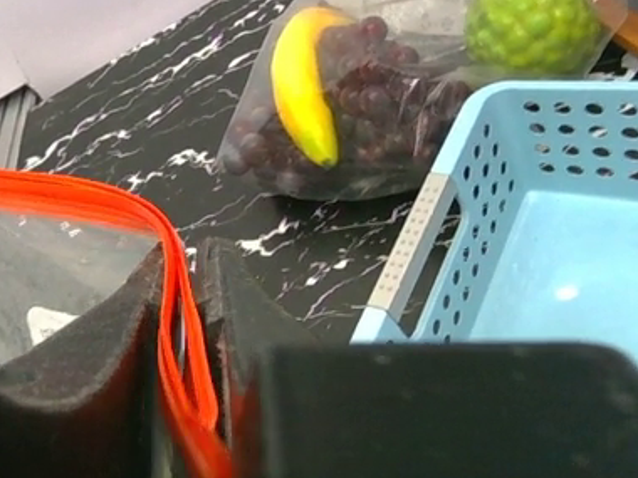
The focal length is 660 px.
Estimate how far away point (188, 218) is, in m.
0.535
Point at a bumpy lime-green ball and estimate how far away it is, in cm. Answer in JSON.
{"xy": [533, 24], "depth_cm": 38.7}
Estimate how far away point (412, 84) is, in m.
0.377
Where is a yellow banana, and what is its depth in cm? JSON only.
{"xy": [304, 116], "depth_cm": 42.5}
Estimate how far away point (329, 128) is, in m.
0.421
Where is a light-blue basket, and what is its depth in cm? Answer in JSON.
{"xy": [611, 197], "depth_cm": 35.1}
